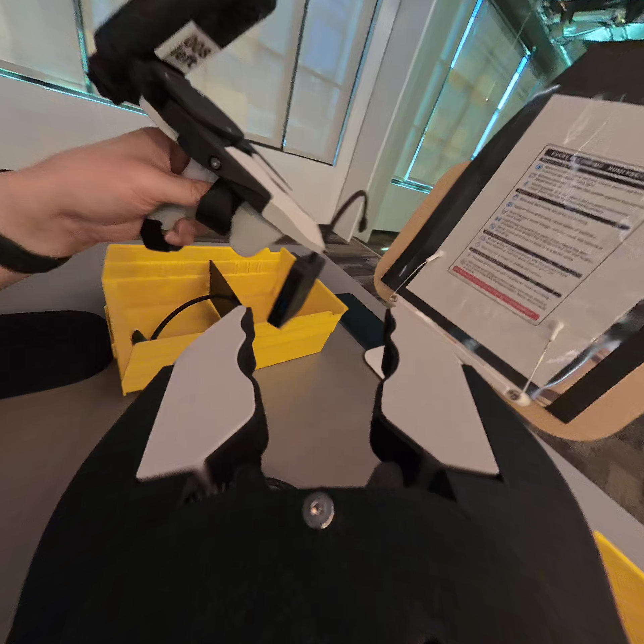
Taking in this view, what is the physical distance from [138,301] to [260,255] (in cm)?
21.6

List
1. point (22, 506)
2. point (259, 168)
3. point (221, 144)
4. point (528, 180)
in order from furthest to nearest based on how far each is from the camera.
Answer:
point (528, 180) > point (22, 506) > point (259, 168) > point (221, 144)

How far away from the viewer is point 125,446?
0.214 feet

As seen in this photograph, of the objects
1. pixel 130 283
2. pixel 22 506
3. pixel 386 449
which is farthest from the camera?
pixel 130 283

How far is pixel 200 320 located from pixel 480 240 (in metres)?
0.436

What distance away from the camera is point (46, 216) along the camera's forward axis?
0.178 metres

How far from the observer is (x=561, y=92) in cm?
31.8

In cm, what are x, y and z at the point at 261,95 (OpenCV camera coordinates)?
(-55.3, -205.8, 245.4)

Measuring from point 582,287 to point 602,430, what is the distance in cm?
14.7

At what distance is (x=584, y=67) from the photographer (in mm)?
345

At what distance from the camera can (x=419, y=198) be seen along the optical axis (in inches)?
175.19

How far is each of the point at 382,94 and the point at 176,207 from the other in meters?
3.605

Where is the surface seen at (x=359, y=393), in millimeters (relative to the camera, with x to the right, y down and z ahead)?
(60, 114, 427)

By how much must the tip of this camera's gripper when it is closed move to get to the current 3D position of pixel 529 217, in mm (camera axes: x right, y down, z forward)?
(252, -120, 182)

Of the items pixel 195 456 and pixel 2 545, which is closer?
pixel 195 456

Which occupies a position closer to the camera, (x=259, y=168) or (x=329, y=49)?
(x=259, y=168)

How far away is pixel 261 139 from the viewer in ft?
8.747

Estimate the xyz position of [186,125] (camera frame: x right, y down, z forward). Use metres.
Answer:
(-0.077, -0.113, 0.155)

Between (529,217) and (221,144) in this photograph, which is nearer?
(221,144)

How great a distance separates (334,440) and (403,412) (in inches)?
11.96

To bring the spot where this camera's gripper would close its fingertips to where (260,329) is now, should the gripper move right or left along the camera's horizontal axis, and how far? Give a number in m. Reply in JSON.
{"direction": "left", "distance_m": 0.075}

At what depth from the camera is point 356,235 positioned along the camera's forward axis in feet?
12.543

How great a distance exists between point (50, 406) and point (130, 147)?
279 mm

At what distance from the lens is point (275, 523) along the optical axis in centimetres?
4.8

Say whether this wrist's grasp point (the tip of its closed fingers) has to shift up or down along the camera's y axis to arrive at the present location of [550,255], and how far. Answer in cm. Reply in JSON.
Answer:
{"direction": "up", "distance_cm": 7.0}

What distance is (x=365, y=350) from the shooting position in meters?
0.522

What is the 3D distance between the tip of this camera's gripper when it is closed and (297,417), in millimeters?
256
